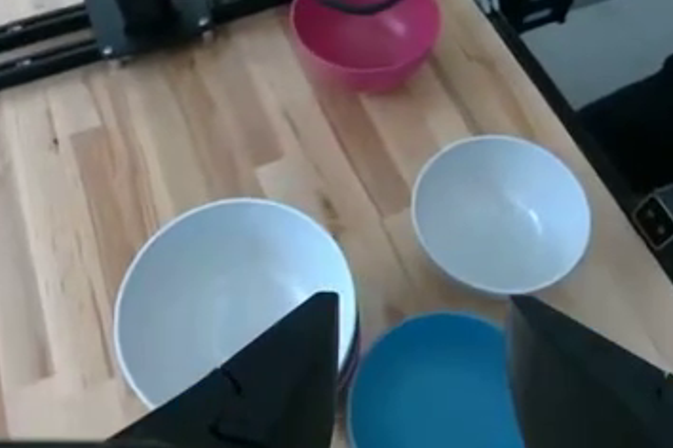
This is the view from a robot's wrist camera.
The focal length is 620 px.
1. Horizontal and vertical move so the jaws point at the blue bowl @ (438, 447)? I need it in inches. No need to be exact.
Right 1 inch, down 11 inches.
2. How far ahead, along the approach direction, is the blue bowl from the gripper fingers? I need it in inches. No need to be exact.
Approximately 12 inches.
